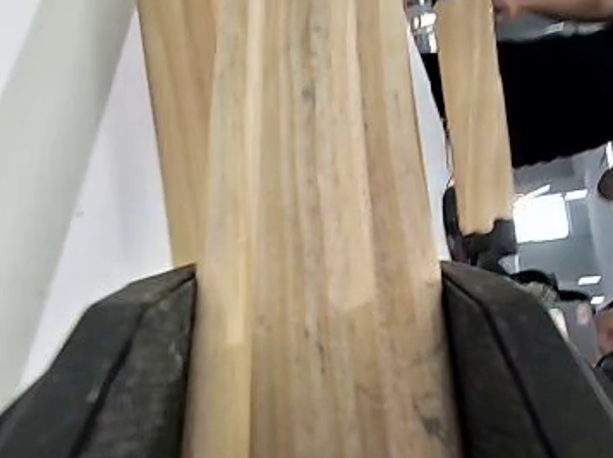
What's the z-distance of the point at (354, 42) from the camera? Its depth is about 11.0 cm.
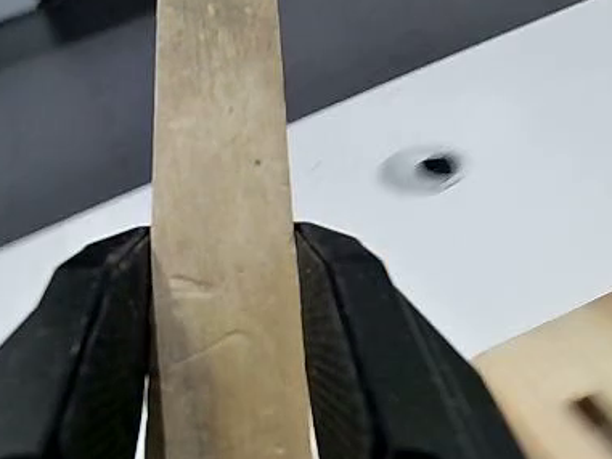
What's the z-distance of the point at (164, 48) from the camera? Its depth is about 10.7 cm.
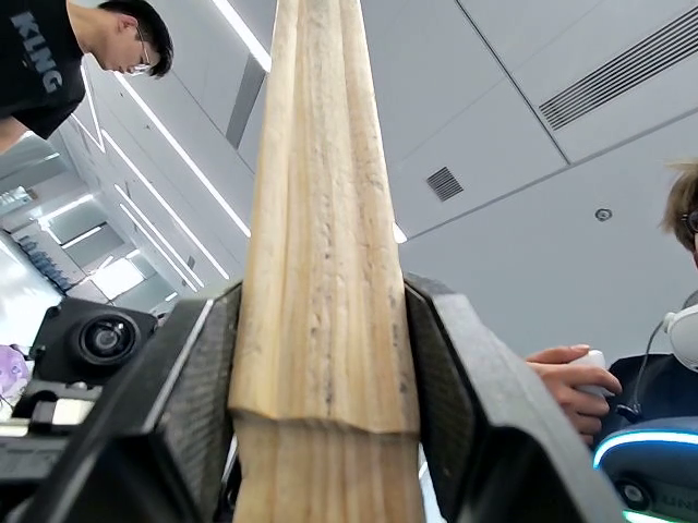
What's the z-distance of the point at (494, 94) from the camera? Its depth is about 150.4 cm.
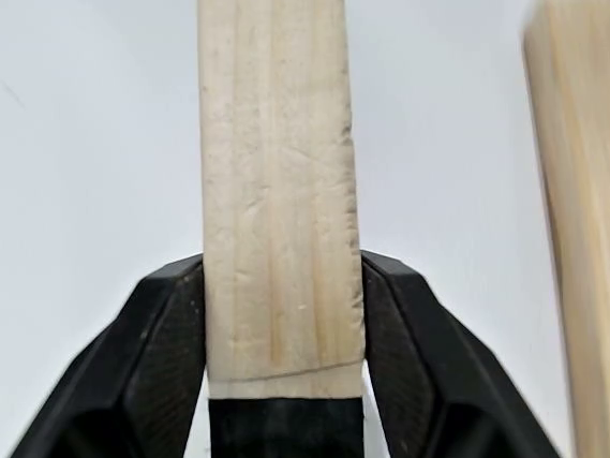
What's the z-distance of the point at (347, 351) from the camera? Its depth is about 7.7 cm.
